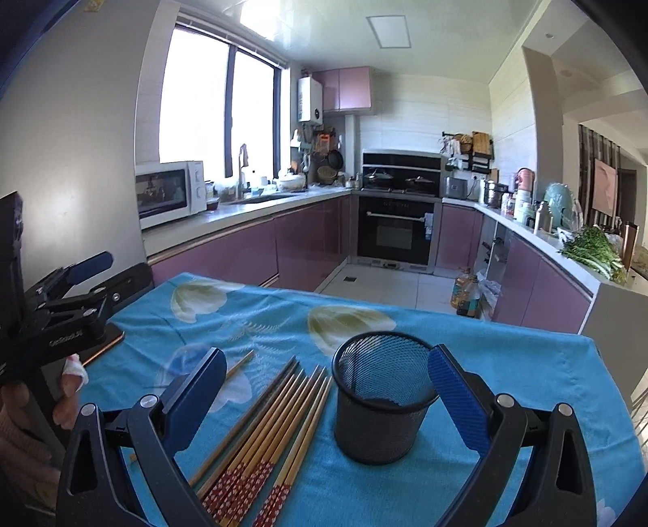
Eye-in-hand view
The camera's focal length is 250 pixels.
distance camera to the surface at (150, 220): 75 centimetres
distance camera to the surface at (270, 452): 19 centimetres
distance camera to the surface at (501, 205): 161 centimetres
distance camera to the surface at (216, 382): 9 centimetres
distance camera to the surface at (421, 119): 224 centimetres
distance camera to the surface at (345, 113): 240 centimetres
depth reading for the surface at (443, 139): 223 centimetres
